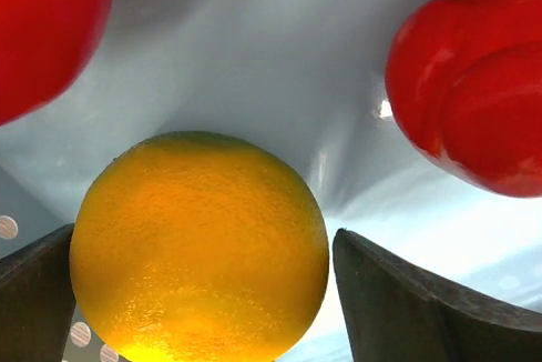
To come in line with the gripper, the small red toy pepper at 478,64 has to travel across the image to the left.
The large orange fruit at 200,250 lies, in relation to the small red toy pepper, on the left side of it in the image.
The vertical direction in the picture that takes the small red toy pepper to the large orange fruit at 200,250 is down.
